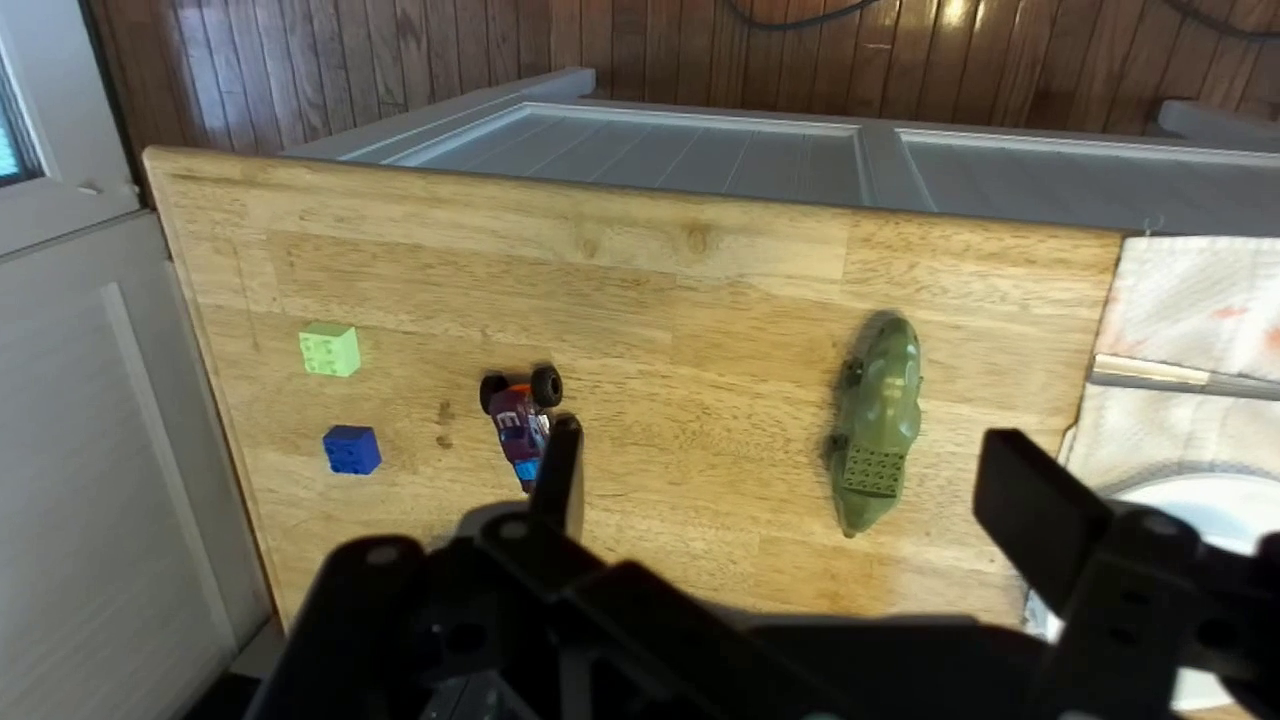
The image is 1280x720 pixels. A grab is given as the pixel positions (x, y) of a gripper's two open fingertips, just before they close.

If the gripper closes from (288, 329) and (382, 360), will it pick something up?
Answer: Yes

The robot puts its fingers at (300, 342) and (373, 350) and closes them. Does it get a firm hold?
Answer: Yes

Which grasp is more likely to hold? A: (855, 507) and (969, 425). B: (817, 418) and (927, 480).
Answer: B

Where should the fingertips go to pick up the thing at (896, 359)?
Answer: [[824, 426], [924, 444]]

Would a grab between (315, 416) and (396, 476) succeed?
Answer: Yes

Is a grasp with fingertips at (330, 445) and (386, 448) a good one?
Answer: Yes

